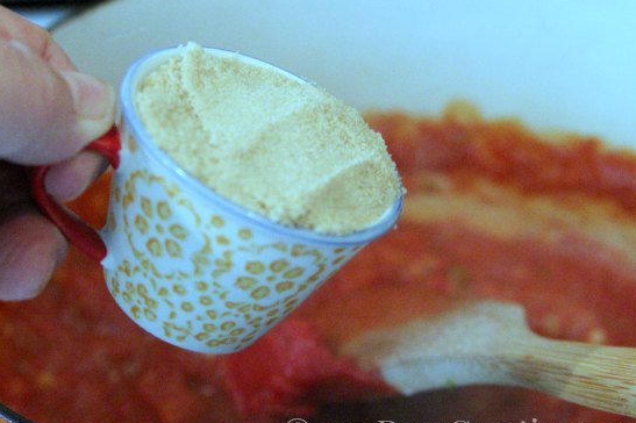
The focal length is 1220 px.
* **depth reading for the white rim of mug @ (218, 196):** 270 mm
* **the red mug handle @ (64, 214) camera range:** 312 mm
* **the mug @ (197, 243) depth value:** 283 mm
